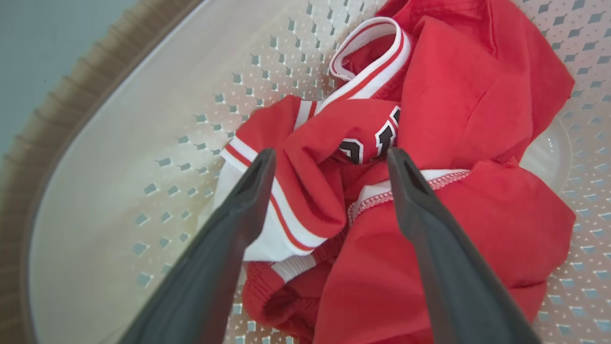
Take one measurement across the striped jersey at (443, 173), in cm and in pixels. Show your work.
Real span ≈ 24.7 cm
Opposite edges: (263, 324), (567, 71)
Apparent span = sqrt((567 - 263)^2 + (324 - 71)^2) = 396 px
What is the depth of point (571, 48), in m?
0.175
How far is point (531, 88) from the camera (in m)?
0.170
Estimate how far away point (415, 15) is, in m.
0.178
